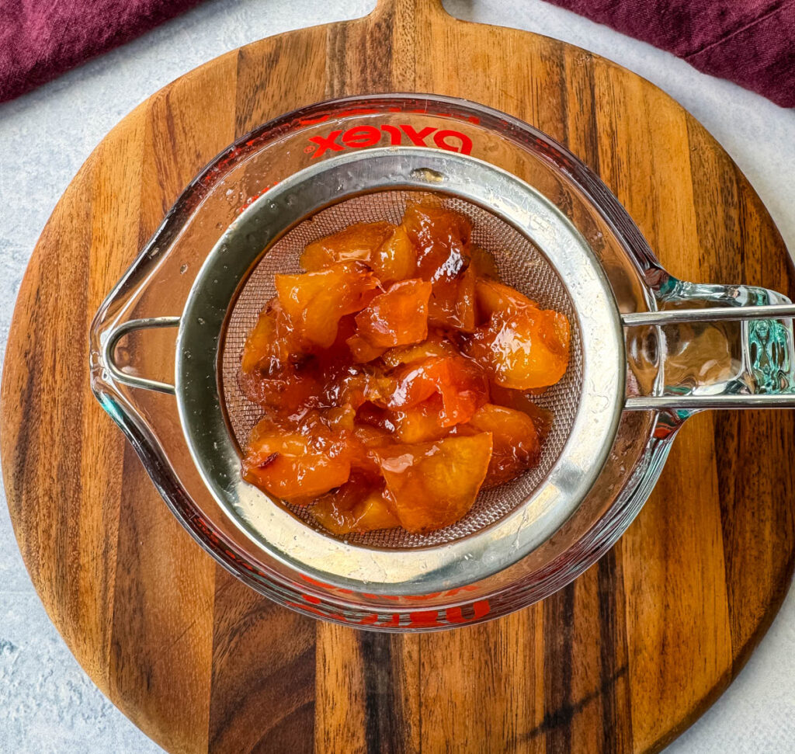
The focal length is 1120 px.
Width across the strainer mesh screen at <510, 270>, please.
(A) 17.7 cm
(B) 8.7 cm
B
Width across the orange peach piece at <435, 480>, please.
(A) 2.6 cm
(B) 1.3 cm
A
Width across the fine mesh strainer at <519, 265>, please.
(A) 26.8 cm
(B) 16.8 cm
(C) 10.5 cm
C
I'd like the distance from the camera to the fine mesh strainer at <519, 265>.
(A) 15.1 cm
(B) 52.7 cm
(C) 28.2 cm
C
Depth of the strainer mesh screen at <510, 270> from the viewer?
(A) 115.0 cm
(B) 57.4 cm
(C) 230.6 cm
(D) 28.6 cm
D
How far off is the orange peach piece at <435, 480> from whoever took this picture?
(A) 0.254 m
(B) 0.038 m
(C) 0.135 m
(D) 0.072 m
A
